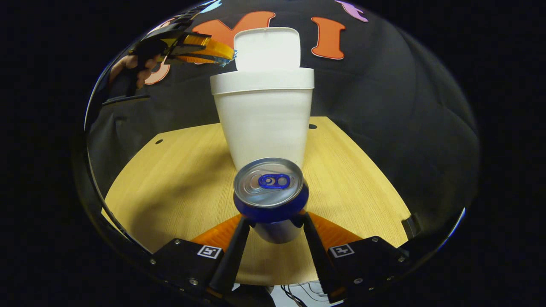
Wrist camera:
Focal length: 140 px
point (x=225, y=244) distance from lens - 81 millimetres.
point (x=196, y=85) distance from lens - 466 millimetres.
viewer distance to point (x=329, y=233) - 92 millimetres.
farther item, point (x=173, y=196) vs point (x=379, y=201) - Point (x=173, y=196).
front-most of point (x=183, y=177), point (x=170, y=204) - Point (x=170, y=204).
